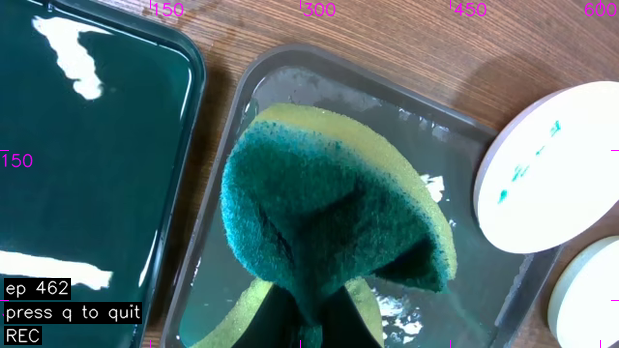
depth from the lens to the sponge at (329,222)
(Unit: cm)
7.8 cm
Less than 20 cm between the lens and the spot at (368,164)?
yes
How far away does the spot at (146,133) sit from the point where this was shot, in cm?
22.6 cm
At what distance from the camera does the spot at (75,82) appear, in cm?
20.6 cm
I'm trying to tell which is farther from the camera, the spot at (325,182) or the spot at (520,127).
the spot at (520,127)
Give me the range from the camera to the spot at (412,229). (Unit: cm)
7.5 cm
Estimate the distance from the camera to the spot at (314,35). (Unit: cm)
24.3 cm
